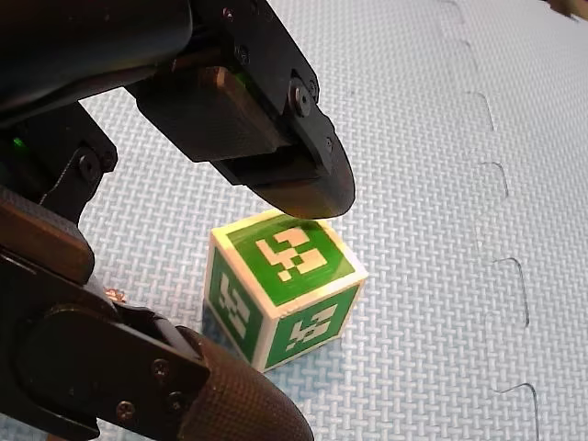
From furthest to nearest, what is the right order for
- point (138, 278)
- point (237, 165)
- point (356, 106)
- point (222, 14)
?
point (356, 106) → point (138, 278) → point (237, 165) → point (222, 14)

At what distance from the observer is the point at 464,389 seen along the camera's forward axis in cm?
20.1

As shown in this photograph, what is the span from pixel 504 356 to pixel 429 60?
0.597 feet

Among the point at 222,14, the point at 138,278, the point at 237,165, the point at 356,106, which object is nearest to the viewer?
the point at 222,14

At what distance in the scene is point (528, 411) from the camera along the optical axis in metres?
0.197

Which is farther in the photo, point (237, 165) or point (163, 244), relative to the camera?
point (163, 244)

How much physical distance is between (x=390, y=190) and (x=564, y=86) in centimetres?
18.3

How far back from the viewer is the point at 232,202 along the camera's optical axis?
9.39 inches

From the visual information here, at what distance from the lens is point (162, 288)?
0.210 m

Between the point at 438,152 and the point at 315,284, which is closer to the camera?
the point at 315,284

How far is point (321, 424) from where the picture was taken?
0.187 meters

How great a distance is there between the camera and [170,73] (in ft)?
0.368

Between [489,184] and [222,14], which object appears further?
[489,184]

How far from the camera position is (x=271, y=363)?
0.191 metres

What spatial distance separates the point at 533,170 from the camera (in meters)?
0.281

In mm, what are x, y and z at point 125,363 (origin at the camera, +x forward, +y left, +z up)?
(90, 20, -17)

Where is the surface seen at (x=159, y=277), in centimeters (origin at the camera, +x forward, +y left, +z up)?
(21.3, 3.4, -1.1)

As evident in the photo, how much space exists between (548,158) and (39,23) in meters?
0.283

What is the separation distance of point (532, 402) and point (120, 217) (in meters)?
0.166

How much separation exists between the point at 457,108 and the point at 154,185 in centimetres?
16.1

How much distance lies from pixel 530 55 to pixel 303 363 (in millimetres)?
278

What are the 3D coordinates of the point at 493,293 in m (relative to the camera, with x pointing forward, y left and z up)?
(0.229, -0.091, -0.019)

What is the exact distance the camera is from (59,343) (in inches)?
3.37
